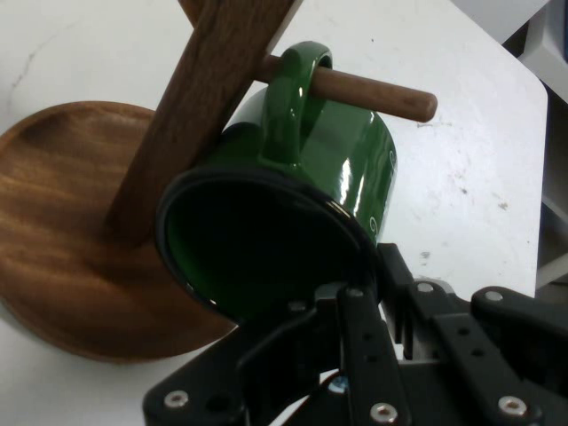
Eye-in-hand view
Relative to the camera, the spot at pixel [158, 178] sits at a depth of 0.245 metres.
Seen from the camera, the dark wooden stand at [81, 257] lies at a depth of 0.255 metres.
Measured point to point, the spot at pixel [145, 264] and the dark wooden stand at [81, 257] are 0.031 metres apart.
From the lens, the spot at pixel [312, 133] is about 0.187 metres away.
Checking the spot at pixel [275, 100] against the spot at pixel [374, 224], the farther from the camera turns out to be the spot at pixel [374, 224].
The distance from the camera to the spot at pixel [145, 264] comes out to 0.270 metres.
Looking through the camera, the spot at pixel [441, 319] is about 0.128 metres away.
A string stretched from the spot at pixel [441, 319] to the spot at pixel [235, 354] would measure 0.049 metres.
